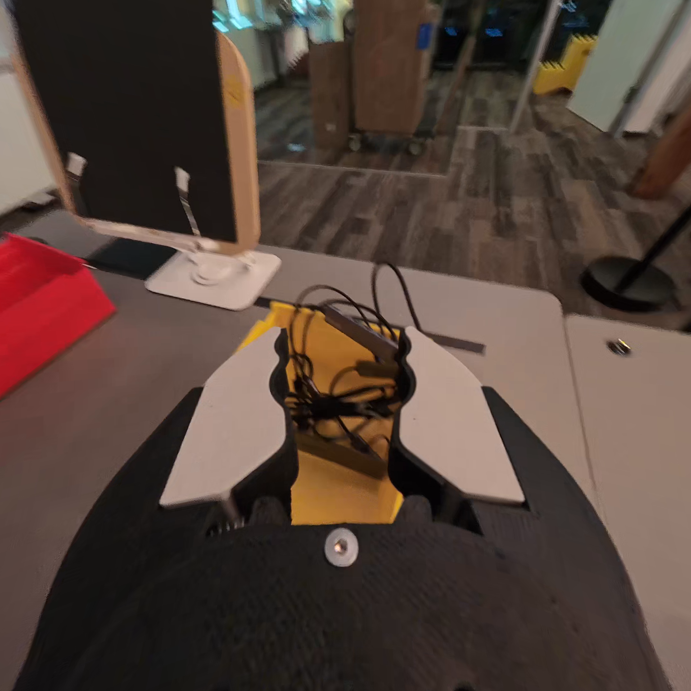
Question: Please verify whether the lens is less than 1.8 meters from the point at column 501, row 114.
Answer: no

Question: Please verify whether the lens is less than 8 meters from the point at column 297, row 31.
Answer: yes

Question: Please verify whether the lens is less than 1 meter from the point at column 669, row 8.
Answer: no

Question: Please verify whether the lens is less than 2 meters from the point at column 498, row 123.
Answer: no

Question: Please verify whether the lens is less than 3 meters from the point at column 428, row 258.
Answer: yes

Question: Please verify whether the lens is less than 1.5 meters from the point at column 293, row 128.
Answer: no

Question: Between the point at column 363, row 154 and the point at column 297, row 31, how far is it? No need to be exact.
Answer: 3.6 meters

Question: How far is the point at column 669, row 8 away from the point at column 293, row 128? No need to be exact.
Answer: 3.4 meters

